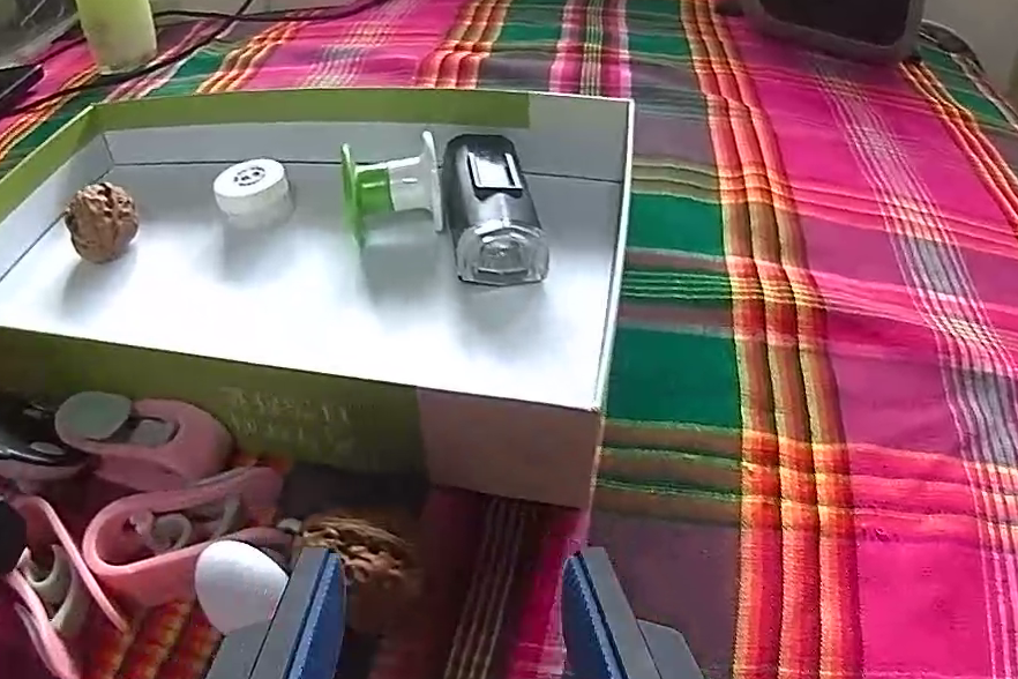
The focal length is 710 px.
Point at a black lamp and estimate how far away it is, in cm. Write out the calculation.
Position in the image: (492, 208)
Edge pixels: (444, 224), (532, 199)
Apparent size = √((532 - 444)² + (224 - 199)²) = 91 px
Actual size ≈ 2.9 cm
Distance from the camera = focal length · actual size / apparent size = 710 · 2.9 / 91 = 22.6 cm
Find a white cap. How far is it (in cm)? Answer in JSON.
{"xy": [254, 192], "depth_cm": 23.6}
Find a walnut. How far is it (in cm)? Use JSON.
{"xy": [100, 221], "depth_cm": 23.3}
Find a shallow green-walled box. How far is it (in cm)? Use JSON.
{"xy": [267, 411], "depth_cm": 16.4}
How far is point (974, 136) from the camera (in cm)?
28.5
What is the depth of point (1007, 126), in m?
0.297
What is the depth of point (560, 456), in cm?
15.0
